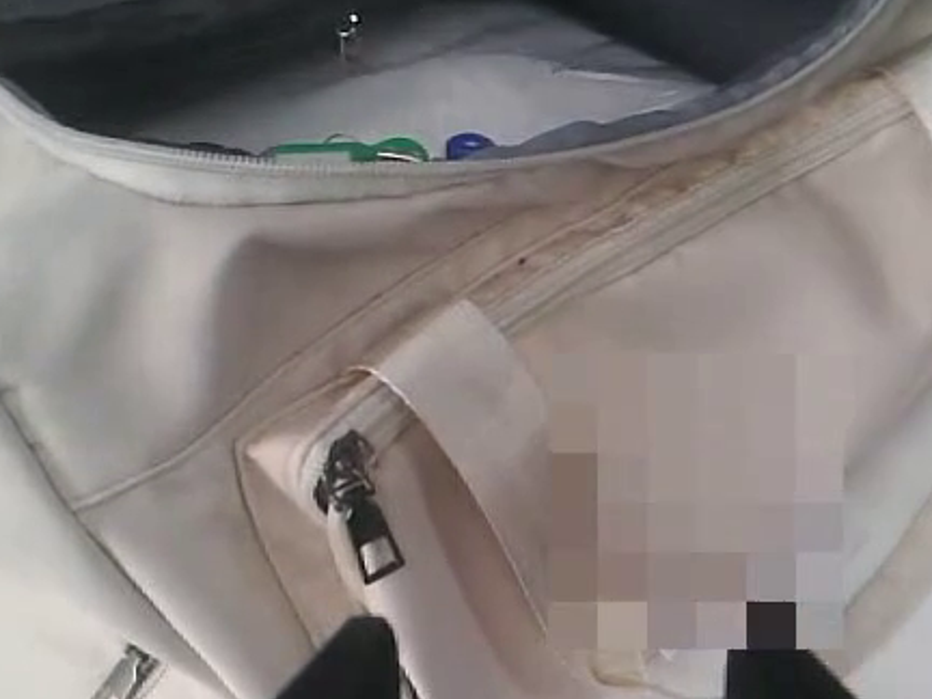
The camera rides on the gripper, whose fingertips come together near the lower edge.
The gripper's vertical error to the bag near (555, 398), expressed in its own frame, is 27 mm down.
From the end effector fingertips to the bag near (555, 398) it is 173 mm.
